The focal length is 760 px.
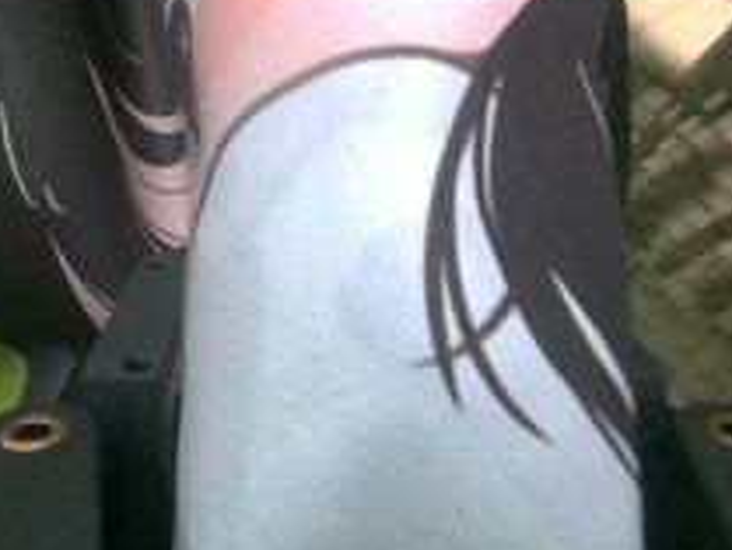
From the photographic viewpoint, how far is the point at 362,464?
5.8 cm

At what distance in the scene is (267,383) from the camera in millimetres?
60

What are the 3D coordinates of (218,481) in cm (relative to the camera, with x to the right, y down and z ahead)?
(-1.2, 1.6, 6.0)

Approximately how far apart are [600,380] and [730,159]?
0.487ft

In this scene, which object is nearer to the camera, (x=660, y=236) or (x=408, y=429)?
(x=408, y=429)

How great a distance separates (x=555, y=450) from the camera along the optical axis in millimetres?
60

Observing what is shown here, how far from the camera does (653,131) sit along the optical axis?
0.669 feet

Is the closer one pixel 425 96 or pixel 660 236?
pixel 425 96

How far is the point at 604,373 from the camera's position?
0.212 feet

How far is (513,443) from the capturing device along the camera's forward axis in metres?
0.059

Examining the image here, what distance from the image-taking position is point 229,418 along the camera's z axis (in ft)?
0.199

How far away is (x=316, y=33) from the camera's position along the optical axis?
2.51 inches

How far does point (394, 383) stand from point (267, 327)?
1.1 cm

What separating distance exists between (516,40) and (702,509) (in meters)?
0.041

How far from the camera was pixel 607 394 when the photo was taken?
64 millimetres

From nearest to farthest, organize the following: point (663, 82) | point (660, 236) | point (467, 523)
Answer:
1. point (467, 523)
2. point (663, 82)
3. point (660, 236)

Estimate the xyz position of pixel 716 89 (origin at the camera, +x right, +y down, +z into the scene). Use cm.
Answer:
(7.8, -4.2, 18.1)

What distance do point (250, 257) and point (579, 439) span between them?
1.16 inches

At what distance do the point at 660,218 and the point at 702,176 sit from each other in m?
0.023

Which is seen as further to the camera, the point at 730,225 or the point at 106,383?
the point at 730,225

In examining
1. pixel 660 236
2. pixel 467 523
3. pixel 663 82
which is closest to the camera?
pixel 467 523

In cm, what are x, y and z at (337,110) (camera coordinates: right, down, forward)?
(-0.2, -1.3, 6.2)
